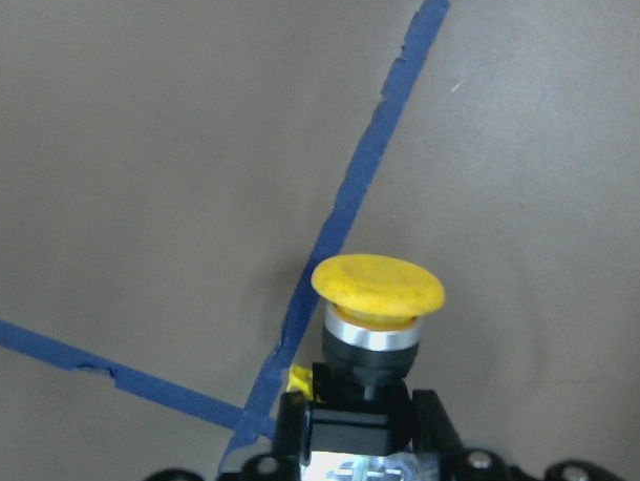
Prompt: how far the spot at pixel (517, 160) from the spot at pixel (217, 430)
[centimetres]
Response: 15.4 centimetres

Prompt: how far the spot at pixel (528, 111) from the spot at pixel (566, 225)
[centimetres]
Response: 4.5 centimetres

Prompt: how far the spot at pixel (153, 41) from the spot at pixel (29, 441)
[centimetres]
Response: 15.9 centimetres

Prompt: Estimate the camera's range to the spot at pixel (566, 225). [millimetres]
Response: 183 millimetres

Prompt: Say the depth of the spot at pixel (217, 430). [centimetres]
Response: 19.1 centimetres

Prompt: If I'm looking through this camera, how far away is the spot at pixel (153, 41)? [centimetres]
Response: 16.7 centimetres

